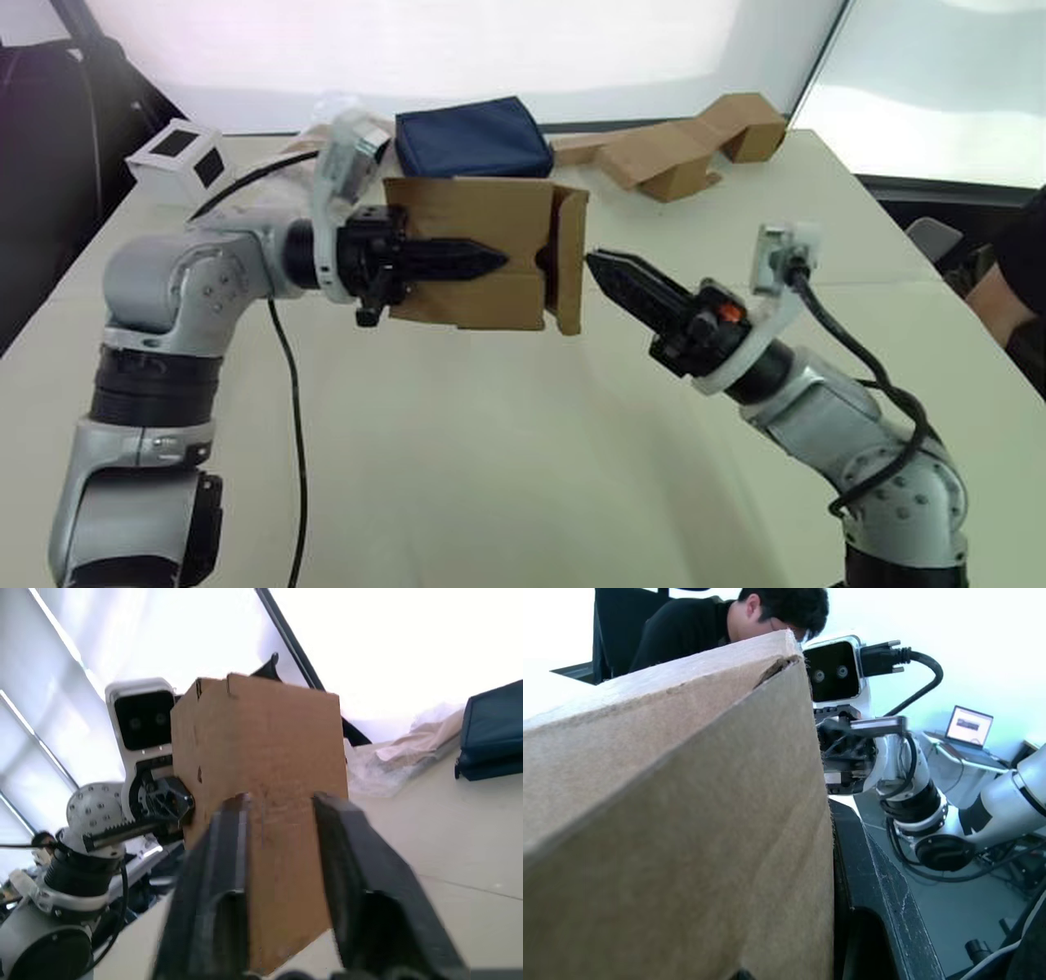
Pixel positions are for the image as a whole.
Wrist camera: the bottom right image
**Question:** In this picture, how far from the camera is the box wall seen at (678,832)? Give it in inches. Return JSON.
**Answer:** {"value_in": 1.8}

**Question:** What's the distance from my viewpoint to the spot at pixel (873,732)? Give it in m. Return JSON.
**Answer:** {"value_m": 0.201}

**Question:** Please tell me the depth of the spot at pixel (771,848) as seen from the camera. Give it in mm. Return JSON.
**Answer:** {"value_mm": 58}

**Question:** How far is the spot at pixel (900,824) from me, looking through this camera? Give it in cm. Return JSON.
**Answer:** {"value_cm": 38.0}

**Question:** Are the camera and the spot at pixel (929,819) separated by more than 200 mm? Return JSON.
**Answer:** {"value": true}

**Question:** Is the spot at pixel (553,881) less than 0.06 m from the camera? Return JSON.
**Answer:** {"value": true}

